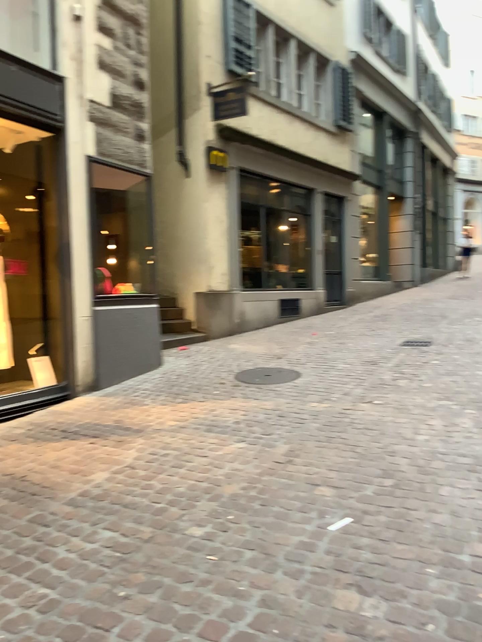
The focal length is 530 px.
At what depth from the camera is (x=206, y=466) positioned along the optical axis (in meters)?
3.31

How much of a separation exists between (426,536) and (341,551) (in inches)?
15.3

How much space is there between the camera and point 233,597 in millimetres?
2035

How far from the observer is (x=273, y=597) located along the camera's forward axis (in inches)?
79.4

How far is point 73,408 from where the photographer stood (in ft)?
15.6

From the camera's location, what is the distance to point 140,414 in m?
4.51

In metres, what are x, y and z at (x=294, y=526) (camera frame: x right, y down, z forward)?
(0.25, 1.01, 2.51)

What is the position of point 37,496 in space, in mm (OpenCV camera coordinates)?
(-1155, 1043, 3037)

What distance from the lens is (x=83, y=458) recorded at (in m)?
3.55

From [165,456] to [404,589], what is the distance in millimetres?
1887

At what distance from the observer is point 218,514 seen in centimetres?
269

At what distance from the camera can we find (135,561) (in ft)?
7.62

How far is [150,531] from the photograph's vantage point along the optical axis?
8.41ft

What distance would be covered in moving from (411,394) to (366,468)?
5.28 feet

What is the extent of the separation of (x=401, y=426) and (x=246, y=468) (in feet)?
4.00

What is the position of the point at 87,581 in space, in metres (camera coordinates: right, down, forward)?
(-0.63, 1.11, 2.21)
